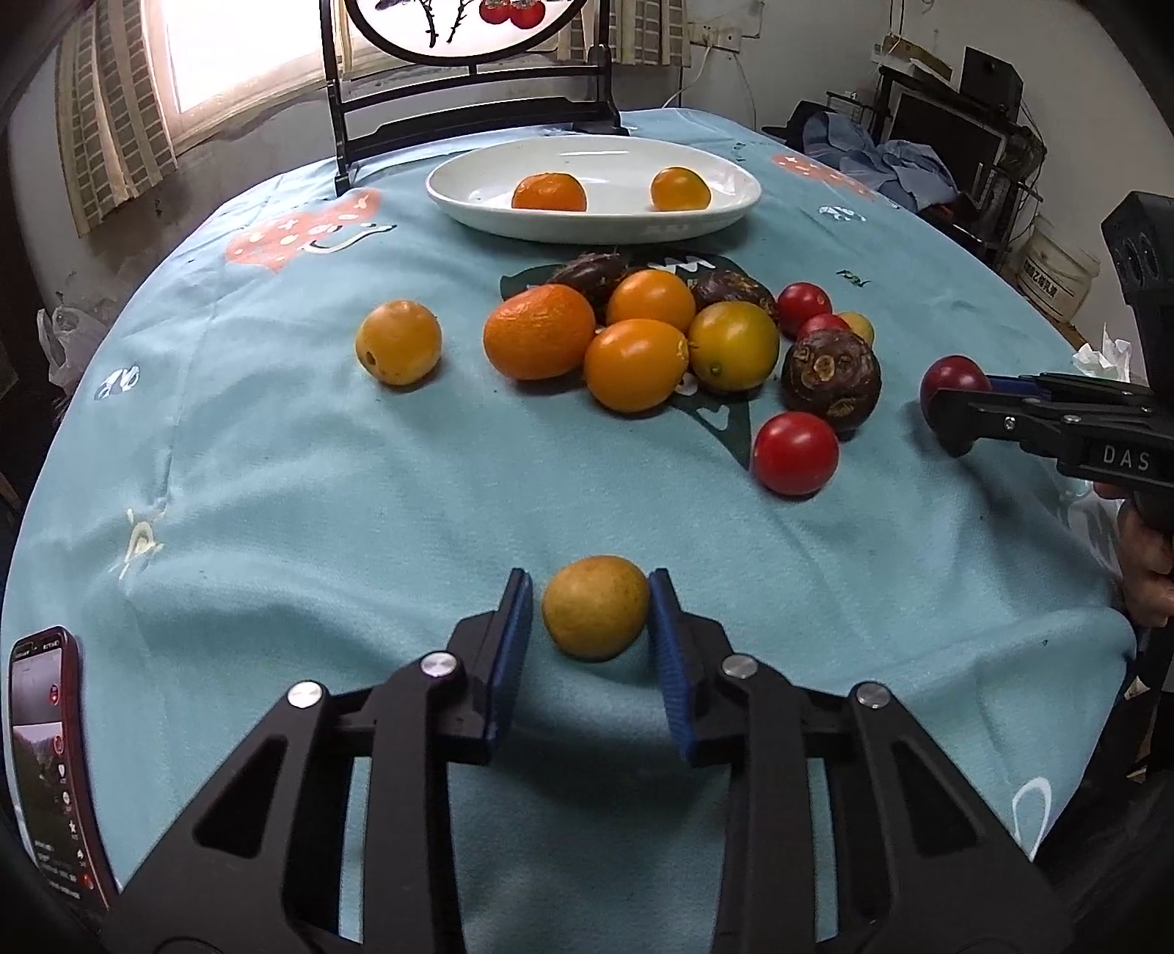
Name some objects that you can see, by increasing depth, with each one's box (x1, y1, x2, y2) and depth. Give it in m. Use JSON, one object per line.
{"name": "orange citrus fruit", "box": [584, 318, 688, 413], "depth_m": 0.154}
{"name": "dark brown round vegetable", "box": [781, 329, 882, 434], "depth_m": 0.154}
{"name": "orange citrus fruit", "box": [483, 285, 596, 381], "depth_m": 0.159}
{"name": "orange citrus fruit", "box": [605, 269, 696, 333], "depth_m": 0.174}
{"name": "orange citrus fruit", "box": [511, 172, 587, 212], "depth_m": 0.230}
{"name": "orange citrus fruit", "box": [650, 167, 712, 211], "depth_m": 0.262}
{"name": "white oval plate", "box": [426, 135, 762, 245], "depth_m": 0.317}
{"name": "blue cloth", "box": [803, 112, 958, 212], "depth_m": 0.760}

